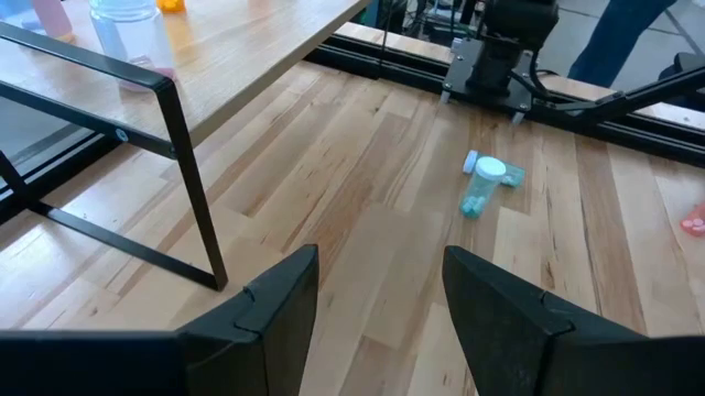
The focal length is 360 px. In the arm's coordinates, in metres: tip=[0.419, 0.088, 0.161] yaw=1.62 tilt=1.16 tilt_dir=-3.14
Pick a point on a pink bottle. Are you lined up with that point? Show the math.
Pink bottle: pixel (47, 18)
Going straight down, the gripper lands: below the image
Offset right in the image ≈ -0.203 m
Offset up in the image ≈ 0.172 m
Image right, in the arm's axes = (cos(yaw), sin(yaw)) = (cos(1.62), sin(1.62)) = (-0.049, 0.999)
Image up, in the arm's axes = (-sin(yaw), cos(yaw)) = (-0.999, -0.049)
Move = offset right * image right + offset up * image up = -0.203 * (-0.049, 0.999) + 0.172 * (-0.999, -0.049) = (-0.162, -0.211) m
Target = tip + move = (0.419, 0.088) + (-0.162, -0.211) = (0.257, -0.123) m
Distance to move = sqrt((-0.162)^2 + (-0.211)^2) = 0.266 m
Lined up (within 0.02 m)? 0.266 >= 0.02, so no
